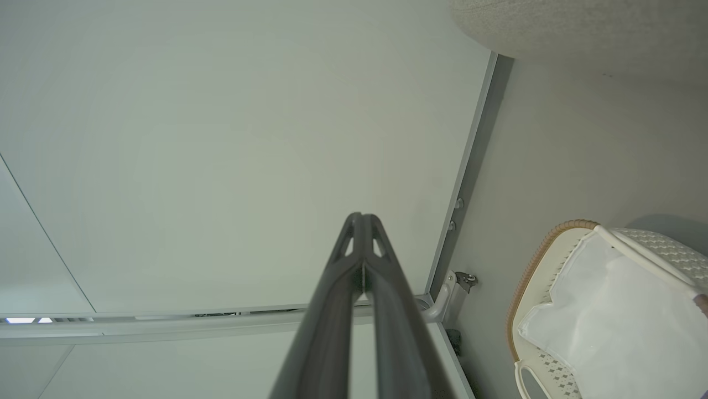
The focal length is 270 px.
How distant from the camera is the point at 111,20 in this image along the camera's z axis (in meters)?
0.51

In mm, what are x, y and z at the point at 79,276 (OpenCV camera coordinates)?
(-837, 238, 792)

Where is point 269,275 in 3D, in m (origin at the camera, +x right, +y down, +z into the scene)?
(-0.275, 0.250, 0.883)

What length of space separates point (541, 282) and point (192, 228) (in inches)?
32.55

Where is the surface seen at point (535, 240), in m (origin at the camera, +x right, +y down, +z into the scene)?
(0.408, 0.095, 0.603)

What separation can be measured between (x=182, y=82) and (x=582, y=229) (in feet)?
2.55

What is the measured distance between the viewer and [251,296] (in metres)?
0.92

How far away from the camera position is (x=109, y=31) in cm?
51.4

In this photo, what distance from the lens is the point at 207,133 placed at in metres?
0.64

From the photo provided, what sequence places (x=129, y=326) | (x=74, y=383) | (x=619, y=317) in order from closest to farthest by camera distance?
(x=619, y=317)
(x=74, y=383)
(x=129, y=326)

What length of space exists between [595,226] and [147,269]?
1.06 m

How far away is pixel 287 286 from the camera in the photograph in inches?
36.11

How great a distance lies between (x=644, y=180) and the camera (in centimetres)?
39.1

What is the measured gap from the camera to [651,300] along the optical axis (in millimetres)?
340

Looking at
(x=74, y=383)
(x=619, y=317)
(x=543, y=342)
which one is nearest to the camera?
(x=619, y=317)

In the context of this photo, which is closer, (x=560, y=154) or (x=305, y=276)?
(x=560, y=154)

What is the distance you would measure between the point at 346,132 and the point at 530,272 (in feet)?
1.59

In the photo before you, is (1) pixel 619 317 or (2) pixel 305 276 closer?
(1) pixel 619 317

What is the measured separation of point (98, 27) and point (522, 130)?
3.055 feet

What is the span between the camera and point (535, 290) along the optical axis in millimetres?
448

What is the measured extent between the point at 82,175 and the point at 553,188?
1.09 meters

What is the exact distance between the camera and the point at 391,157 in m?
0.73

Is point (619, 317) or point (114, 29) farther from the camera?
point (114, 29)
